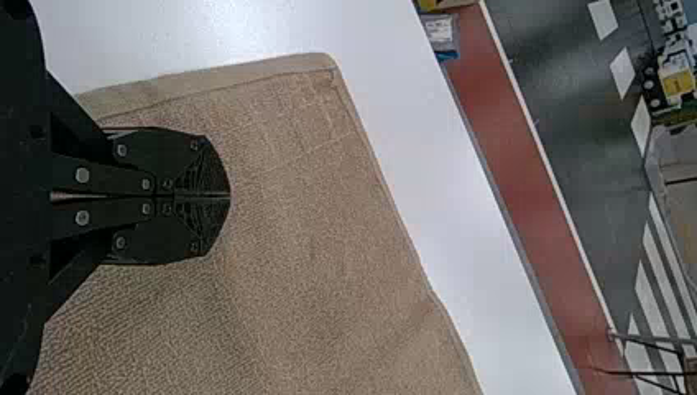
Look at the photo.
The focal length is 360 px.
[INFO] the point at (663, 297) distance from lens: 4.31 meters
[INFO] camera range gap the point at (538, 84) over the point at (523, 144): 0.48 meters
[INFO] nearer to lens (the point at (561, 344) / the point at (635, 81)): the point at (561, 344)
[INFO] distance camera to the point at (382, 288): 0.28 meters
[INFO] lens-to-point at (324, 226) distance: 0.25 meters
